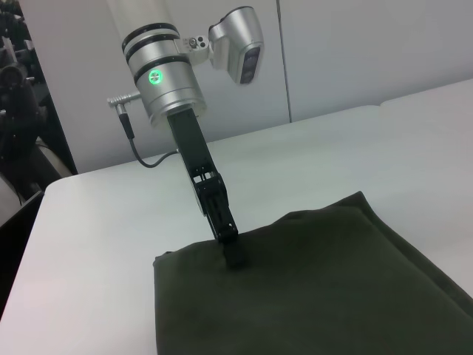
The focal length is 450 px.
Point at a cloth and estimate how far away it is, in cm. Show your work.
Pixel: (330, 284)
Opposite edges: (154, 273), (443, 273)
Apparent size = 443 − 154 = 289 px
Real size ≈ 26.8 cm
Depth = focal length × real size / apparent size = 450 × 26.8 / 289 = 41.7 cm
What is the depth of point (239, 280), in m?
0.421
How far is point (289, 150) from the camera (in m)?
0.710
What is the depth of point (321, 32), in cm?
79.8
